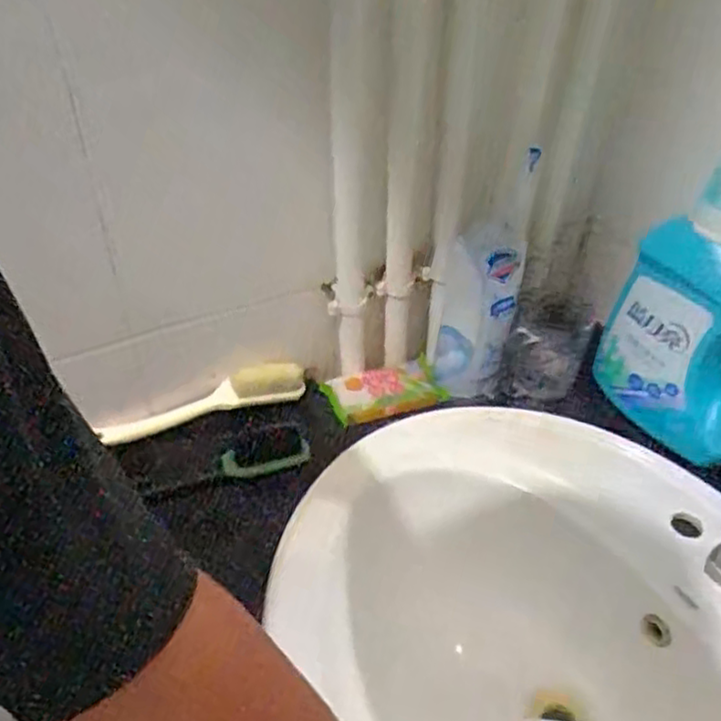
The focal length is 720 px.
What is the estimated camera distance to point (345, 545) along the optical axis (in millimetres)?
667

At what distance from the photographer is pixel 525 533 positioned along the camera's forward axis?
0.650 m

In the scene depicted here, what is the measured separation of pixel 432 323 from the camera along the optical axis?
771mm

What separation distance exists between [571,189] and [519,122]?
0.098m

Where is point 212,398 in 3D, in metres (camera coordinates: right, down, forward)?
(-0.147, 0.038, 0.721)

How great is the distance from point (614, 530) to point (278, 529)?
30.5 cm

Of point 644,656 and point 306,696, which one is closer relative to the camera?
point 306,696

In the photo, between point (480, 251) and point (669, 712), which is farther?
point (480, 251)

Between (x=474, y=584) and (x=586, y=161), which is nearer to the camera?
(x=474, y=584)

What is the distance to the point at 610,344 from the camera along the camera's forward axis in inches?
28.89

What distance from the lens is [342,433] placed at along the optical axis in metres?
0.704

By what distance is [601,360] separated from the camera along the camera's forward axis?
2.460 ft

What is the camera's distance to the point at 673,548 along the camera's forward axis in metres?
0.614

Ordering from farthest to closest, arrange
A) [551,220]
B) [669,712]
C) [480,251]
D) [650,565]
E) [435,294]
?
[551,220] > [435,294] > [480,251] > [650,565] > [669,712]

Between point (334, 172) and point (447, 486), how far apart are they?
0.311 m

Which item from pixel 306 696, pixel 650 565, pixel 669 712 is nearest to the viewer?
pixel 306 696

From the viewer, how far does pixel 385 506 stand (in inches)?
26.51

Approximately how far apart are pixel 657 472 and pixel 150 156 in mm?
538

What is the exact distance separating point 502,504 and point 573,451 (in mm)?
94

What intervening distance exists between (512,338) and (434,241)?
12.2 cm

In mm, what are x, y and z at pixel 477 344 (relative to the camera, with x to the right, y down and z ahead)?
(118, -16, 723)

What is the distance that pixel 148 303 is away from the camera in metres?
0.706

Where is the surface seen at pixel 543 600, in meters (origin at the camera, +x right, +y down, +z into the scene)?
(0.162, 0.212, 0.627)
